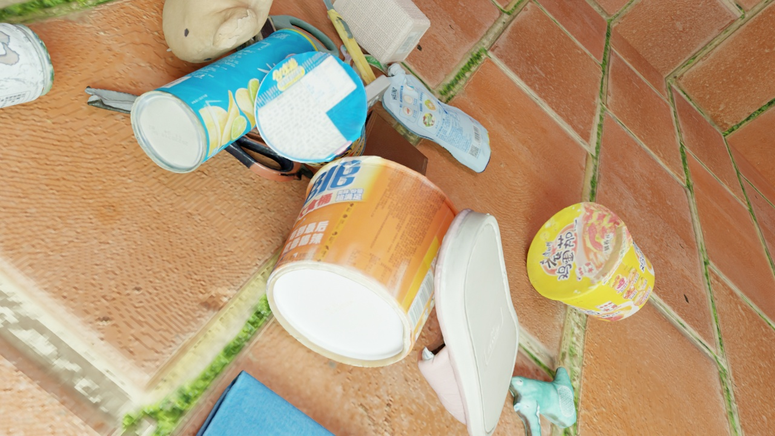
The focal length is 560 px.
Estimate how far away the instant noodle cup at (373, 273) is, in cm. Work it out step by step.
Edges: (404, 165), (324, 355)
True size across the line of sight ~ 16.8 cm
Size in the image = sqrt((404 - 324)**2 + (355 - 165)**2) = 206 px
Distance = focal length * true size / size in the image = 560 * 16.8 / 206 = 45.7 cm
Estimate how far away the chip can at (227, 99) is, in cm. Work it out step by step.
Edges: (134, 134), (317, 49)
True size across the line of sight ~ 18.9 cm
Size in the image = sqrt((317 - 134)**2 + (134 - 49)**2) = 202 px
Distance = focal length * true size / size in the image = 560 * 18.9 / 202 = 52.4 cm
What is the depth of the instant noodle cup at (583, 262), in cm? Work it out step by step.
Edges: (526, 269), (654, 270)
True size across the line of sight ~ 16.7 cm
Size in the image = sqrt((654 - 526)**2 + (270 - 269)**2) = 128 px
Distance = focal length * true size / size in the image = 560 * 16.7 / 128 = 73.1 cm
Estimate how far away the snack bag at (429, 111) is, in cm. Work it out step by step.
Edges: (388, 86), (489, 160)
True size across the line of sight ~ 17.8 cm
Size in the image = sqrt((489 - 388)**2 + (160 - 86)**2) = 125 px
Distance = focal length * true size / size in the image = 560 * 17.8 / 125 = 79.7 cm
